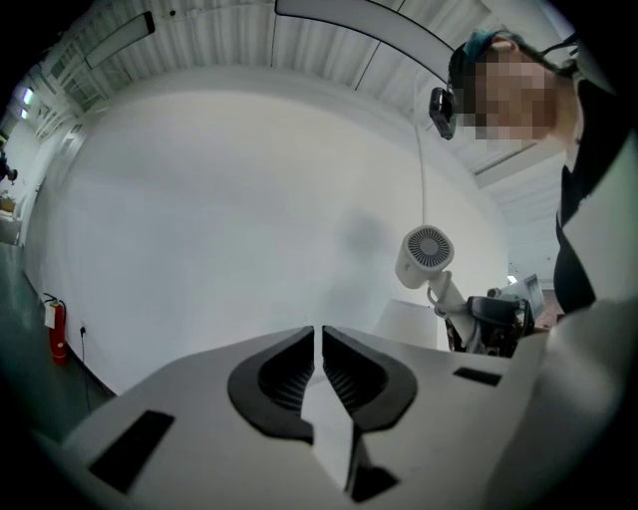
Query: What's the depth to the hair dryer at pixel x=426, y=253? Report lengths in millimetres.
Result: About 178 millimetres
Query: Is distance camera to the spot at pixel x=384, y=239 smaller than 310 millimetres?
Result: No
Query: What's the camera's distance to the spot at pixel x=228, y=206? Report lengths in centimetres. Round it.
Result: About 53 centimetres
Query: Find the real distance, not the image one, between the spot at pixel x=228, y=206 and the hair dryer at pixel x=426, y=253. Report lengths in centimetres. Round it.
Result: About 64 centimetres
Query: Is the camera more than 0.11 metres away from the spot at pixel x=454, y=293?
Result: Yes
